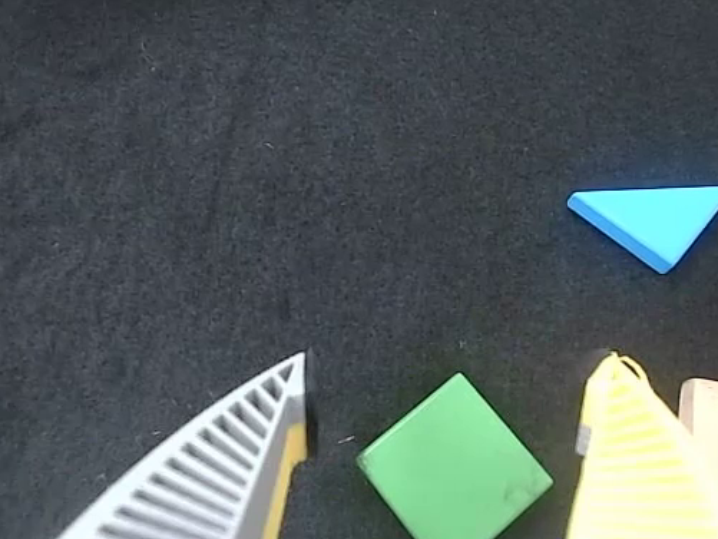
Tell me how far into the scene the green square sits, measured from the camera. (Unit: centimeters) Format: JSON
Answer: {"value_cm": 16.1}
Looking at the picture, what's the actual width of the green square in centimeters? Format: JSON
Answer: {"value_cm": 3.6}
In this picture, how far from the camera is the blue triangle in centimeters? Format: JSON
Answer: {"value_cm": 18.7}
